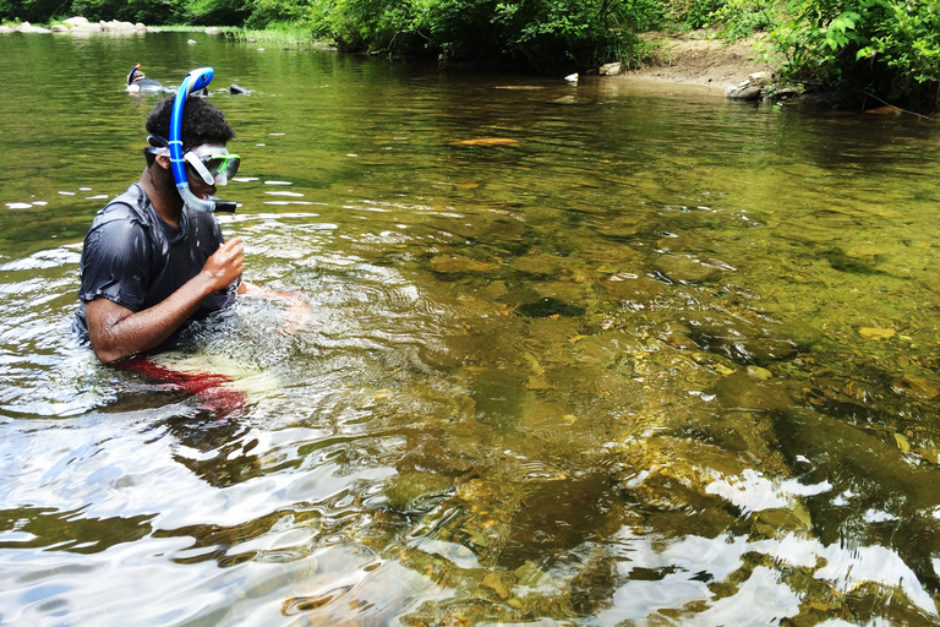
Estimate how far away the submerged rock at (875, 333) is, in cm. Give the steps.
Edge pixels: (858, 331), (896, 334)
True size: about 21.6 cm
Size in pixels = sqrt((896 - 858)^2 + (334 - 331)^2) = 38 px
Focal length: about 650 px
Distance from the camera = focal length * true size / size in pixels = 650 * 21.6 / 38 = 369.5 cm
